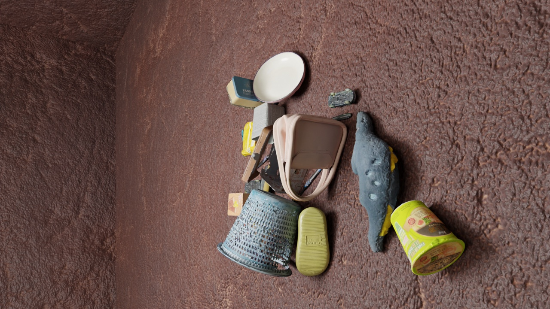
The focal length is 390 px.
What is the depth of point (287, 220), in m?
1.206
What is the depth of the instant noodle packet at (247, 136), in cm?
141.8
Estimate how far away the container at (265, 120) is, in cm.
130.8
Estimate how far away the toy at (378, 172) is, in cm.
93.2
